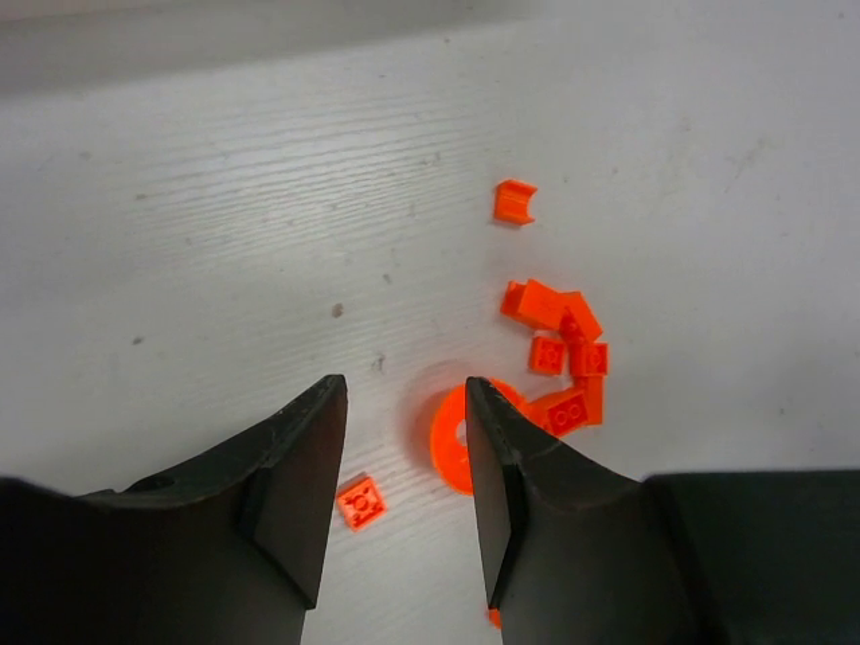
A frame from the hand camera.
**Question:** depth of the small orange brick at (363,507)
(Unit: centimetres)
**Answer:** 20.9 cm.

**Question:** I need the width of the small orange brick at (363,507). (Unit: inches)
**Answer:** Around 0.6 in across.

